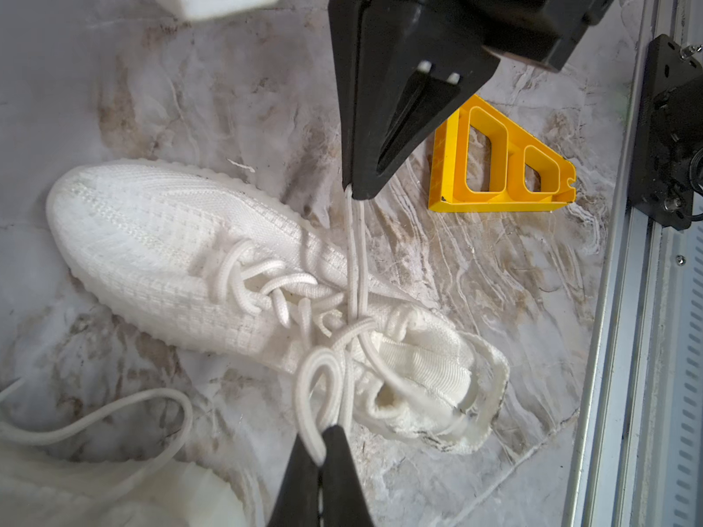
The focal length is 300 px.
(1) What distance is the point at (577, 78) from the camera at? I need it in cm. A rough figure will do. Return JSON.
Solution: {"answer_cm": 32}
(2) What distance is the point at (486, 226) from the camera at? I need it in cm. A rough figure will do. Return JSON.
Solution: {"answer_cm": 25}
(3) What distance is the point at (30, 213) from the camera at? I need it in cm. A rough figure will do. Return JSON.
Solution: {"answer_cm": 14}
(4) What distance is the point at (172, 492) from the camera at? I need it in cm. A rough figure will do. Return JSON.
Solution: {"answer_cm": 12}
(5) What distance is the point at (543, 255) from the camera at? I need it in cm. A rough figure will do. Return JSON.
Solution: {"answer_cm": 27}
